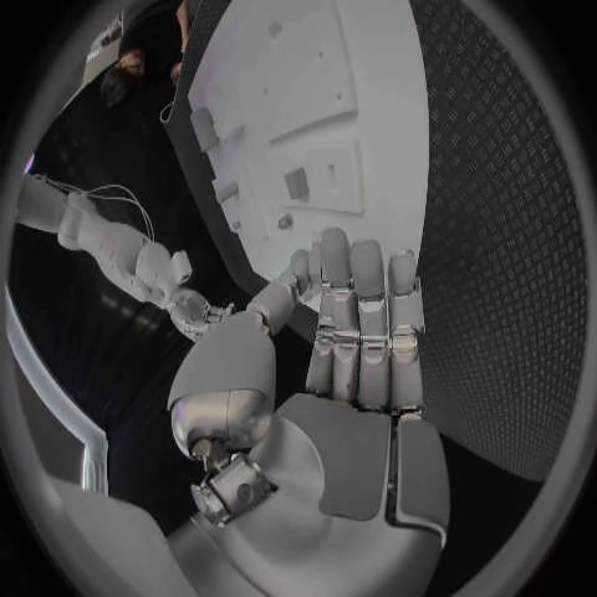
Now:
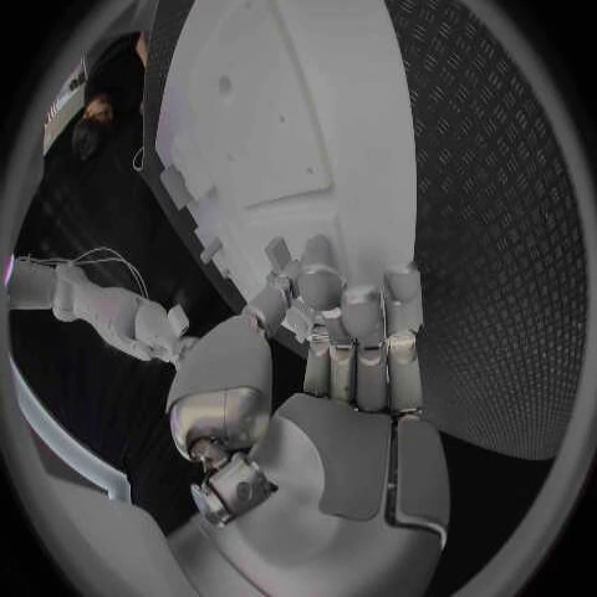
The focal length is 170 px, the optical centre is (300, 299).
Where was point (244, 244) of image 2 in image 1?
[261, 185]
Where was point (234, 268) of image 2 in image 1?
[245, 216]
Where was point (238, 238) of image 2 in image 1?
[256, 179]
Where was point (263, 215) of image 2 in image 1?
[286, 149]
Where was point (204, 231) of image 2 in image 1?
[222, 175]
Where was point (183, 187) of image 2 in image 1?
[210, 127]
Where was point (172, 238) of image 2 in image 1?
[185, 194]
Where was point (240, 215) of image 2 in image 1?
[263, 153]
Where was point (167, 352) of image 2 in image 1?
[164, 297]
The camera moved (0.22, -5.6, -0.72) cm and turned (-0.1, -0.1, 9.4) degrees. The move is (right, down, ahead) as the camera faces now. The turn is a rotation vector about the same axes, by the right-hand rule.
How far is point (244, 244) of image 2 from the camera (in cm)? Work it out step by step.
Match in image 1: (261, 185)
Lens distortion: too large to triangulate
Estimated depth ≈ 21.9 cm
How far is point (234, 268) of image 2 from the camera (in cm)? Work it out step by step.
Match in image 1: (245, 216)
Lens distortion: too large to triangulate
Estimated depth ≈ 28.6 cm
